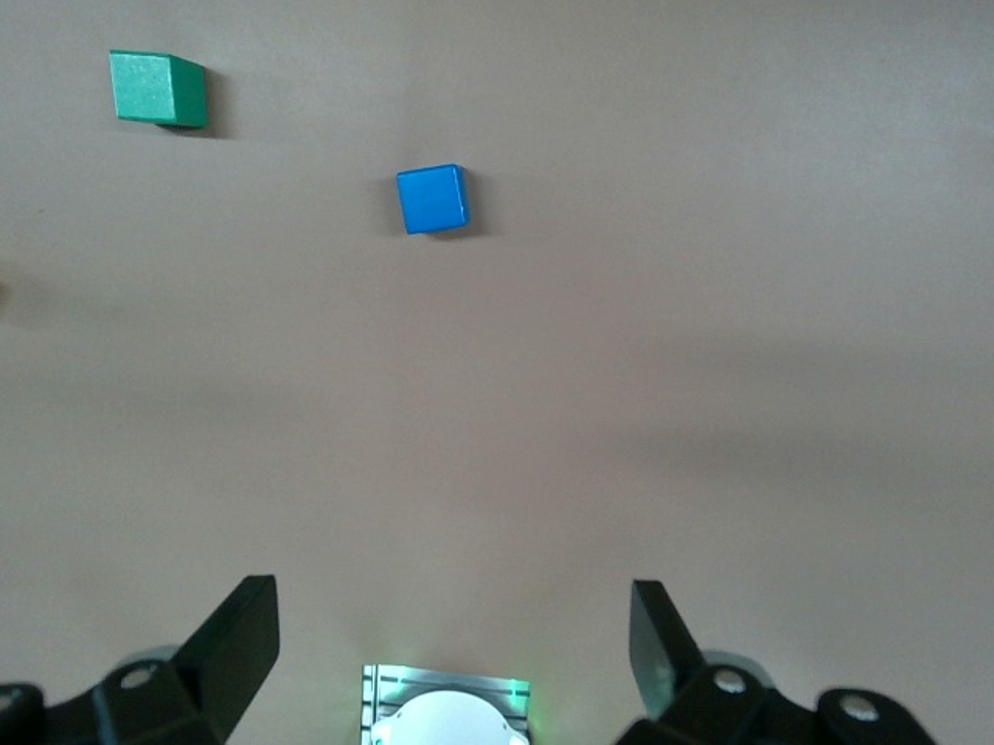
Before grasping the blue block located at (432, 193), should you move the gripper right? (yes/no)
Answer: no
How far is it, along the gripper's heading, from the fingertips to the blue block located at (432, 193)?
Answer: 338 millimetres
What vertical correction in the tool frame aligns the tool tip with the blue block located at (432, 193)?
Answer: up 167 millimetres
